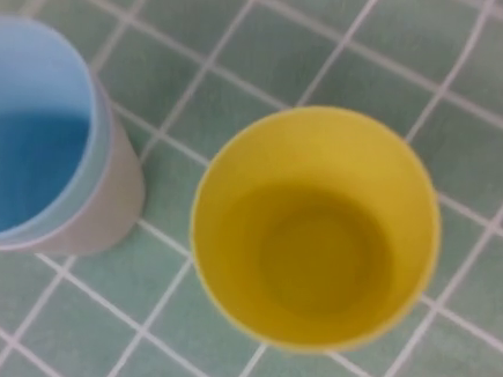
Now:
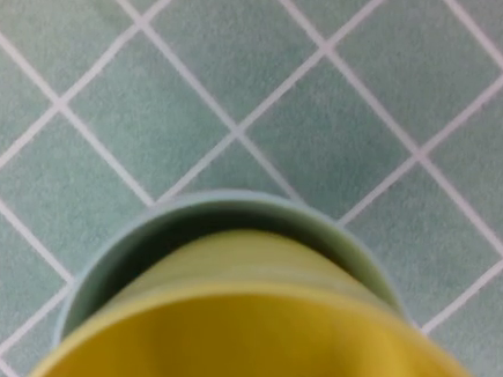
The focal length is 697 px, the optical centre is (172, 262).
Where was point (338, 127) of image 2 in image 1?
[148, 65]
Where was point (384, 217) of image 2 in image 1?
[197, 116]
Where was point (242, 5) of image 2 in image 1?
[66, 9]
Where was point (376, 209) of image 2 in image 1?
[190, 112]
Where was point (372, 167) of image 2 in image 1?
[179, 84]
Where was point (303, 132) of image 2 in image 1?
[126, 75]
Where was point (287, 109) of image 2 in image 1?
[111, 64]
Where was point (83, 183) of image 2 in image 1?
out of view
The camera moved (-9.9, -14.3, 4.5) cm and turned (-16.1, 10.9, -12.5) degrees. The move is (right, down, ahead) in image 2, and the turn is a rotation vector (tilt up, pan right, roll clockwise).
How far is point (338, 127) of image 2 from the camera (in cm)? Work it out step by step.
In image 1: (148, 65)
Lens distortion: small
Without the rotation = (148, 65) rotated by (16.1, -10.9, 12.5) degrees = (75, -194)
Parallax in y = -194 - 127 = -321 px
Pixels from centre = -194 - 262 = -456 px
Depth = (focal length × move down - pixels from centre × move ahead) / parallax = (697 × (-14.3) - (-456) × 4.5) / (-321) = (-9967.1 - (-2052)) / (-321) = -7915.1 / (-321) = 24.7 cm
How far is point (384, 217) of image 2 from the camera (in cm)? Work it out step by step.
In image 1: (197, 116)
Lens distortion: small
Without the rotation = (197, 116) rotated by (16.1, -10.9, 12.5) degrees = (117, -113)
Parallax in y = -113 - 217 = -330 px
Pixels from centre = -113 - 262 = -375 px
Depth = (focal length × move down - pixels from centre × move ahead) / parallax = (697 × (-14.3) - (-375) × 4.5) / (-330) = (-9967.1 - (-1687.5)) / (-330) = -8279.6 / (-330) = 25.1 cm
